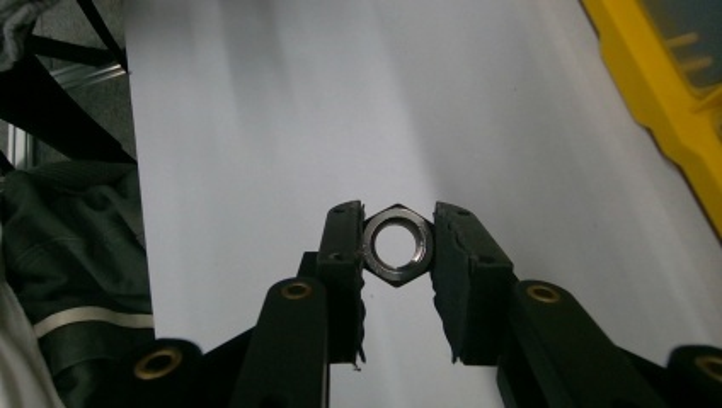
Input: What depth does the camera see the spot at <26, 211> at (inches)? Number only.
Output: 12.1
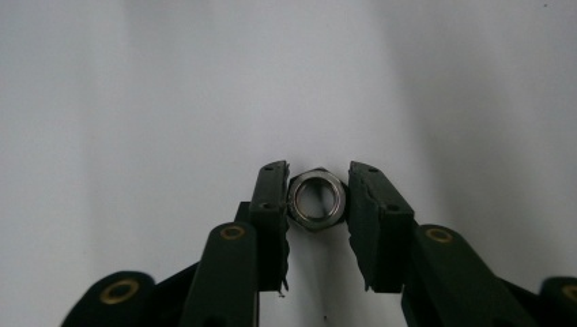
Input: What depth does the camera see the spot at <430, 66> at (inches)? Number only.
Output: 4.8
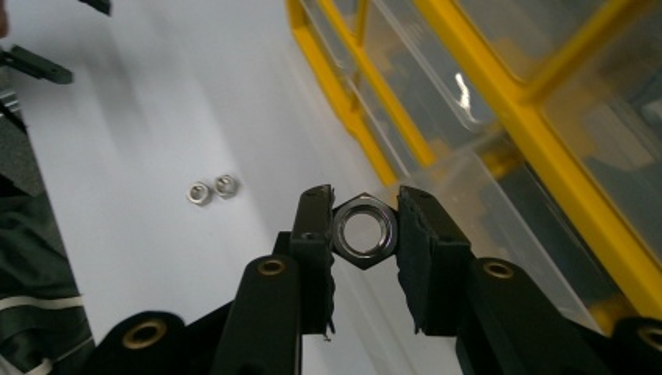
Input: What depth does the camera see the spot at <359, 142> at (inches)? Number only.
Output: 13.7
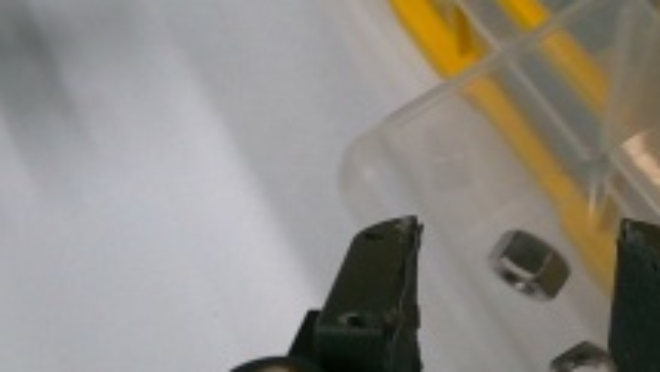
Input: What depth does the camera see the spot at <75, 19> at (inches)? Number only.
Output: 18.8
